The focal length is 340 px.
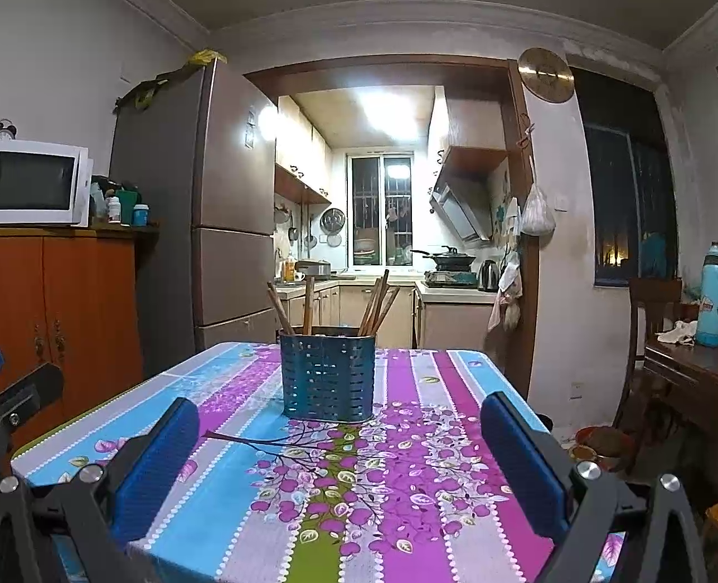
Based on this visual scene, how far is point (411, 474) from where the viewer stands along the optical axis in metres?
0.367

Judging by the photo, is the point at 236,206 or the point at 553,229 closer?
the point at 236,206

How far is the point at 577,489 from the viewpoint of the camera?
0.062m

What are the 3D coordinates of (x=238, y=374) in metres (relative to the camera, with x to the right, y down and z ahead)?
(-0.266, 0.183, 0.711)

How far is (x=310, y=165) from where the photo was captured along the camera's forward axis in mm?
2970

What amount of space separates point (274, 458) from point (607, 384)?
6.341ft

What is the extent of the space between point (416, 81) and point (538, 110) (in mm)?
726

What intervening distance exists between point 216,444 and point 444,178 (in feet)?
8.077

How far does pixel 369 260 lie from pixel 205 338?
9.830ft

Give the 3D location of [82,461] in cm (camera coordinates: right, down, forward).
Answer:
(-36.7, 22.5, 30.0)

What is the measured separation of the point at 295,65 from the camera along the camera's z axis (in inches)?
64.34

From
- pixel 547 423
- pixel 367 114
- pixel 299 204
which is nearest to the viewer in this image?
pixel 547 423

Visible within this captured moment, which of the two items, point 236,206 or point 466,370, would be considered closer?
point 466,370

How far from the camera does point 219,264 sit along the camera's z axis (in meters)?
1.182

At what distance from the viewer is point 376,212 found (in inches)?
155.08

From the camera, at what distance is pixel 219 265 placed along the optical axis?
3.877 feet

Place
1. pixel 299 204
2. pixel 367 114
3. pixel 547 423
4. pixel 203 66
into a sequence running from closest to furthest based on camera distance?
pixel 203 66 → pixel 547 423 → pixel 367 114 → pixel 299 204

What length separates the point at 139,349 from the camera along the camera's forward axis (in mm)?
1059

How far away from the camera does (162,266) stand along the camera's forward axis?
1121 mm

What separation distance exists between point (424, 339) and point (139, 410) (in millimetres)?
1634

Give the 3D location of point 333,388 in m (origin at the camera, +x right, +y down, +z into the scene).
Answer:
(-0.037, 0.145, 0.499)

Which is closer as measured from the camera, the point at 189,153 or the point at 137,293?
the point at 189,153

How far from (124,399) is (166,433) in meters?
0.605
